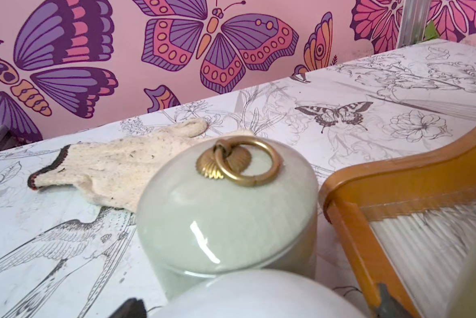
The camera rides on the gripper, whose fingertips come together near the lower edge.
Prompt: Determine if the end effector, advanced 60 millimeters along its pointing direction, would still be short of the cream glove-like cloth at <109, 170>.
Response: Yes.

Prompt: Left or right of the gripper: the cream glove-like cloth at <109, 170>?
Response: Relative to the end effector, the cream glove-like cloth at <109, 170> falls on the left.

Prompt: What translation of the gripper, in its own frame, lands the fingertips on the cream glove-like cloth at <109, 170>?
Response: In the end effector's own frame, reaching the cream glove-like cloth at <109, 170> takes a move of 140 millimeters left, 35 millimeters down and 159 millimeters forward.

